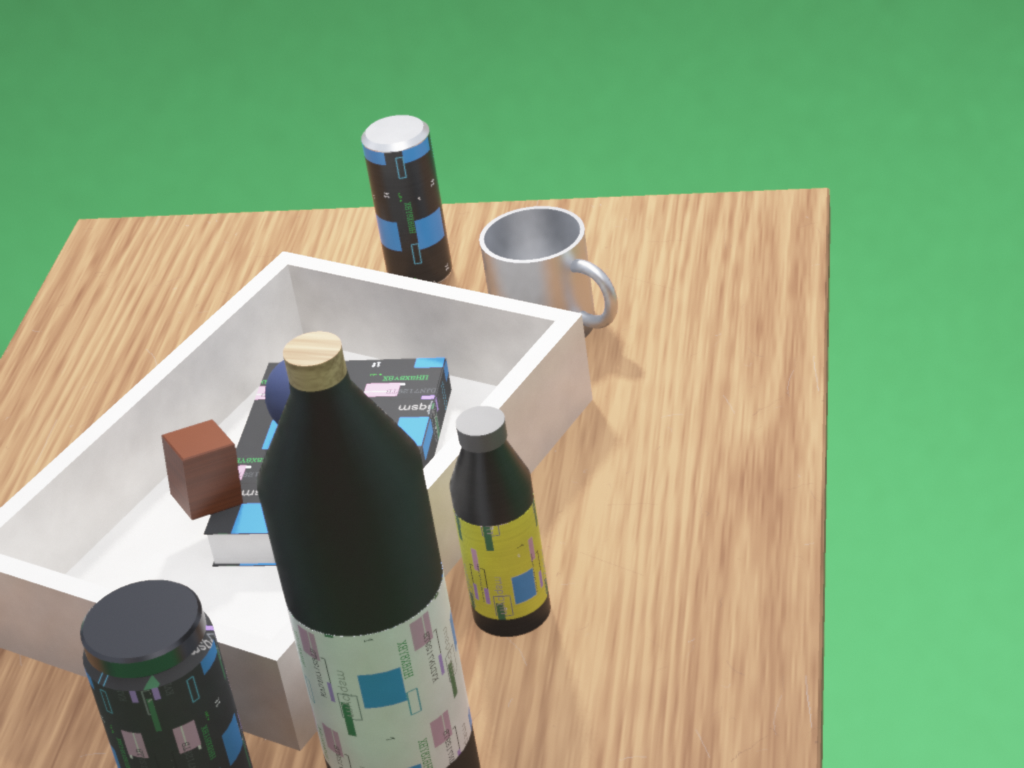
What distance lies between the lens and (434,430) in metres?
1.484

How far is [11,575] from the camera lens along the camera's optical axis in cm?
131.7

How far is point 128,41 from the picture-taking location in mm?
4307

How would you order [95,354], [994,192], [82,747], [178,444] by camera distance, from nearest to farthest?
[82,747], [178,444], [95,354], [994,192]

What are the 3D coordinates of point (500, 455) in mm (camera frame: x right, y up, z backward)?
(-7, -43, -1257)

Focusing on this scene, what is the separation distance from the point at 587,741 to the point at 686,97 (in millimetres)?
2684

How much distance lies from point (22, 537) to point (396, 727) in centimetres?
35.9

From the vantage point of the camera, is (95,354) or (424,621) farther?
(95,354)

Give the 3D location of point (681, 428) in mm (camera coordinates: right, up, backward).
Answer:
(120, -31, -1477)

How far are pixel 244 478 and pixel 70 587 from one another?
0.584ft

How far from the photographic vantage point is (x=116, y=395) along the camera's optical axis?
160.1 centimetres

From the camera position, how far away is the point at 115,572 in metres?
1.421

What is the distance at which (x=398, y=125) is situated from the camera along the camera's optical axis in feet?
5.294

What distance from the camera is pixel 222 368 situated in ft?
5.040

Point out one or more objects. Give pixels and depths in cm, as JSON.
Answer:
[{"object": "jar", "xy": [161, 679], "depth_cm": 114.6}, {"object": "can", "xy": [407, 198], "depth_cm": 161.4}]

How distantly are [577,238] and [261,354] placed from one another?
0.254 m

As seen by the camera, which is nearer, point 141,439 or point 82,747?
point 82,747

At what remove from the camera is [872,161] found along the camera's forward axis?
11.612 feet
